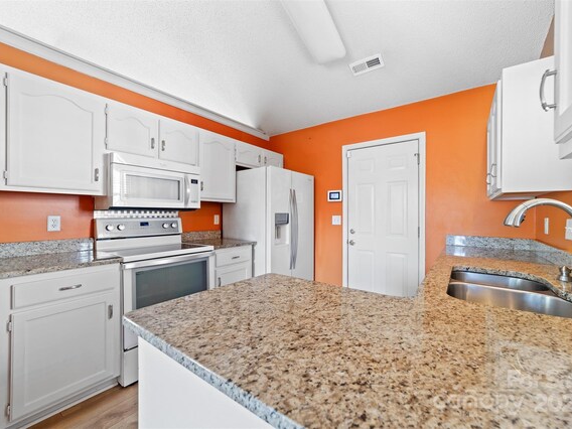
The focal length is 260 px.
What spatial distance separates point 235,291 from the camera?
3.10ft

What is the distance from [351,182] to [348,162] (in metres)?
0.26

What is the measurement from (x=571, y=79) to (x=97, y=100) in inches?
103

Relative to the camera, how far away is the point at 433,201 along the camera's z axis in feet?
8.79

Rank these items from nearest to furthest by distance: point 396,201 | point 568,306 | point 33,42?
point 568,306, point 33,42, point 396,201

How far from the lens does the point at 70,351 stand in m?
1.65

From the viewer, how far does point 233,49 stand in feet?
7.36

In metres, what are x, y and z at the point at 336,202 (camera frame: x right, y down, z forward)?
(0.66, -0.15, 3.35)

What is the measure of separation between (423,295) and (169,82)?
283cm

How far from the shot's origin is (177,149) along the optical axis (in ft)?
8.19

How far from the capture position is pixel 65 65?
6.90ft

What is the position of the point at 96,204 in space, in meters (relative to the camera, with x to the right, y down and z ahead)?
(-1.58, -0.08, 2.19)

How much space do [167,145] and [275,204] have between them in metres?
1.22

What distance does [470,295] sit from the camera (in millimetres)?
1374

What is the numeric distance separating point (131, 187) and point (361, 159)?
95.8 inches

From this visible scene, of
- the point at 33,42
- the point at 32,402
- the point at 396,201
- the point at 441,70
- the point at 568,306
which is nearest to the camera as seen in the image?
the point at 568,306

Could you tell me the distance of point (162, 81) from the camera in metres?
2.56

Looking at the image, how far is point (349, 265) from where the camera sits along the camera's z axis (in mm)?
3199

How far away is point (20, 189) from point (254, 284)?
5.79 ft

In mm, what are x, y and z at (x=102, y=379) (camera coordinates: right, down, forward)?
(-1240, 1114, 1776)

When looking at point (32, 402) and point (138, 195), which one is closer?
point (32, 402)

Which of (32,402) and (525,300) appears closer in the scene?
(525,300)

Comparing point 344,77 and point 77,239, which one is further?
point 344,77
